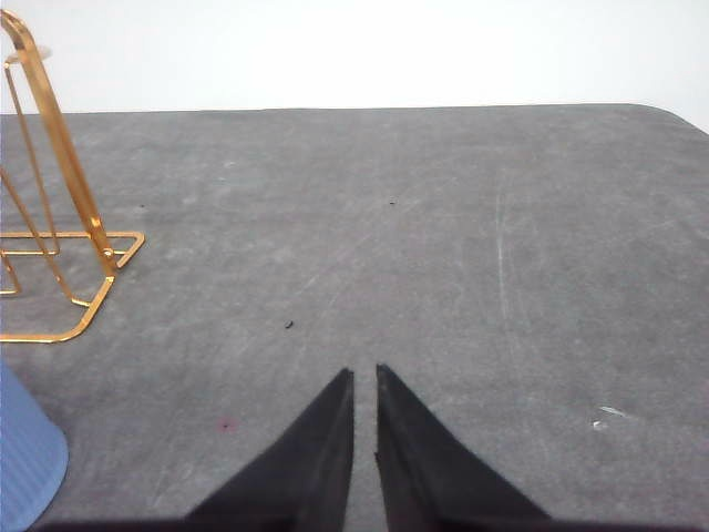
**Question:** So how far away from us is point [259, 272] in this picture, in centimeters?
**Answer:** 36.0 cm or so.

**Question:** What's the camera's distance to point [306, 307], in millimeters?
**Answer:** Its depth is about 325 mm.

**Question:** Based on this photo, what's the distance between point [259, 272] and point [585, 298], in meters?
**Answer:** ~0.222 m

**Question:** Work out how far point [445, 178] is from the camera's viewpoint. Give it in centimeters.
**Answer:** The camera is 48.8 cm from point [445, 178].

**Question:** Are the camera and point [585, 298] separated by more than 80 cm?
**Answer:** No.

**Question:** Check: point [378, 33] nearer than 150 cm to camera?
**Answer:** Yes.

